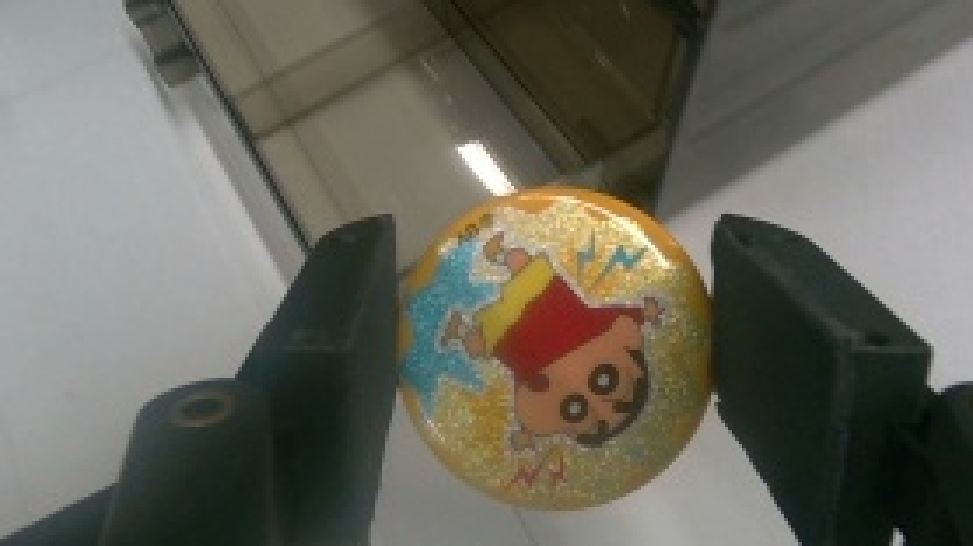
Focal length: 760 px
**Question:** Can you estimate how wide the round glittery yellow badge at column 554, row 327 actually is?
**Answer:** Roughly 1.4 inches.

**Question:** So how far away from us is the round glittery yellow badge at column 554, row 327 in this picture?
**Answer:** It's about 3.4 inches away.

